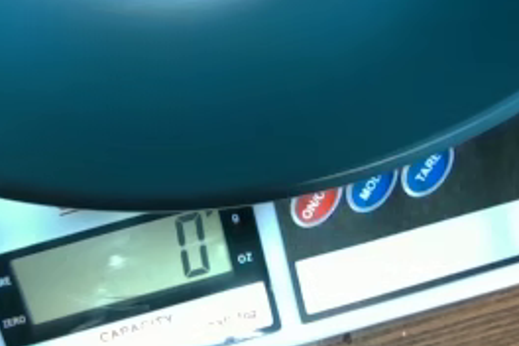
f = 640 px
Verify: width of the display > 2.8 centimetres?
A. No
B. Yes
A. No

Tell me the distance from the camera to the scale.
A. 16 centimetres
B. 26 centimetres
A. 16 centimetres

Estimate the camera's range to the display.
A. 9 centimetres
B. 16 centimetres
B. 16 centimetres

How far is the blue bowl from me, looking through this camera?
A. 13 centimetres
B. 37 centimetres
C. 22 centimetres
A. 13 centimetres

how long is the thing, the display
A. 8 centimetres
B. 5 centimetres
B. 5 centimetres

